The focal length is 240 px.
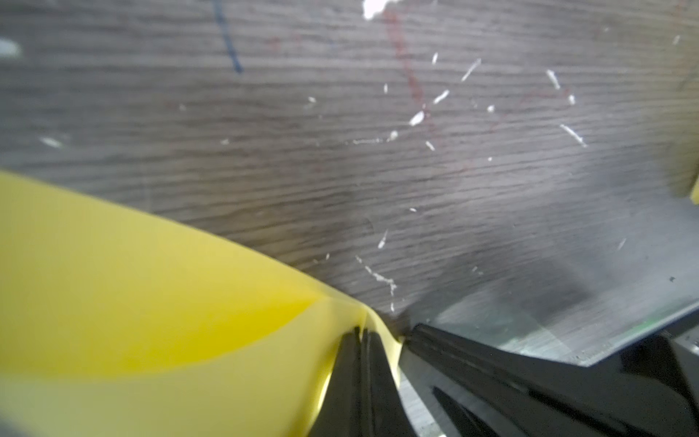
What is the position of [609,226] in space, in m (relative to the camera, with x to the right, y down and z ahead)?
(0.134, 0.007, 0.127)

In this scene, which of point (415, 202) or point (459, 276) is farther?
point (459, 276)

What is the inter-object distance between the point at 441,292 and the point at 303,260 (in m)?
0.061

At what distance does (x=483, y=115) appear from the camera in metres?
0.076

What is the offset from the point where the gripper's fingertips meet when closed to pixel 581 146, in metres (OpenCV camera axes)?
(0.090, -0.075, 0.001)

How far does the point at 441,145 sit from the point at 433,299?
0.060 metres

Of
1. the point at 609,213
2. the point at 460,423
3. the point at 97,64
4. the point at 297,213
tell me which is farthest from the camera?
the point at 609,213

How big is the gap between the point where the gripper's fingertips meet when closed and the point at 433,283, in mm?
40

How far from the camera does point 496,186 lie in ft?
0.292

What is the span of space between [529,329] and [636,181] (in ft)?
0.290

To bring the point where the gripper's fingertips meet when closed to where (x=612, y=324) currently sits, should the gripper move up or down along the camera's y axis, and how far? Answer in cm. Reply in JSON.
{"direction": "down", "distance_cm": 2.9}

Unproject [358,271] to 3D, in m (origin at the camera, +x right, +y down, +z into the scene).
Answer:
(0.002, 0.019, 0.083)

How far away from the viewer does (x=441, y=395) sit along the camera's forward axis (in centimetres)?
9.1

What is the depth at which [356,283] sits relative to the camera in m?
0.084

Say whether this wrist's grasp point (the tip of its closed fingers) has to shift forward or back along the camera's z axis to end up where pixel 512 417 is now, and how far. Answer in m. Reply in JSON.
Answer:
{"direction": "back", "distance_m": 0.027}

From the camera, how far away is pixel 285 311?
0.249ft

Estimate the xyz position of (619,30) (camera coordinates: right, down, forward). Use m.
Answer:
(0.088, -0.057, 0.081)

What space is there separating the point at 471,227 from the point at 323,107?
0.068 meters

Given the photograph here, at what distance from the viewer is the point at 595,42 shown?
3.12 inches

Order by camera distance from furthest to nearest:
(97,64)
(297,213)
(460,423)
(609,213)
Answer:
(609,213), (460,423), (297,213), (97,64)

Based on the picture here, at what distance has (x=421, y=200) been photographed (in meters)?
0.080

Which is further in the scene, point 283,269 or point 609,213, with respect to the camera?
point 609,213

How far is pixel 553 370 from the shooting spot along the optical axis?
7.8 cm

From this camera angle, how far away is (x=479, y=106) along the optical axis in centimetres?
7.4

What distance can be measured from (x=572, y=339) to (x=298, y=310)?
7.87 inches

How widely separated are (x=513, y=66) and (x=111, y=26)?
0.314 feet

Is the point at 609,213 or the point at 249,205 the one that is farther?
the point at 609,213
